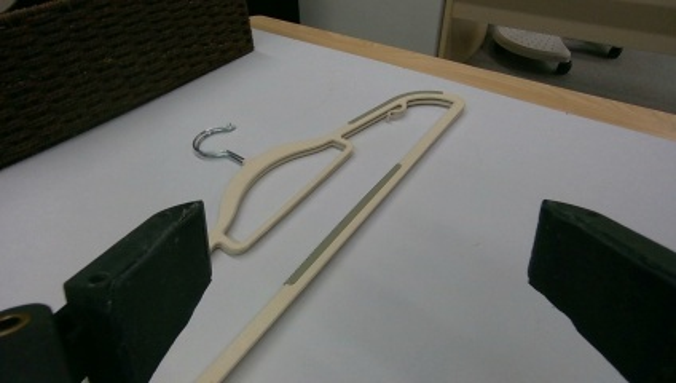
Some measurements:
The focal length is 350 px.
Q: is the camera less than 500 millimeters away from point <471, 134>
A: yes
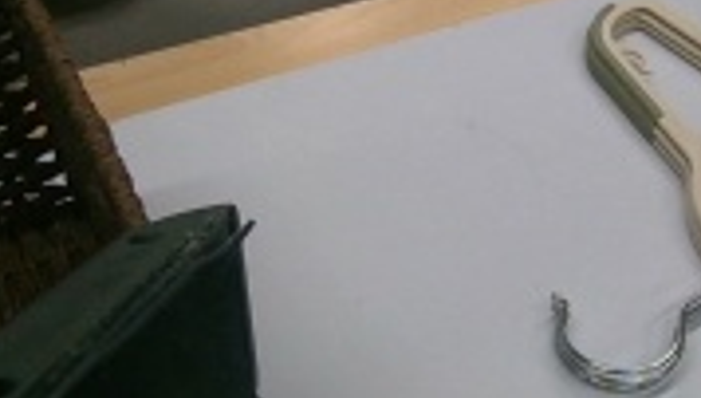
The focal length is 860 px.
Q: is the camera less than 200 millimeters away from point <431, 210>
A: no
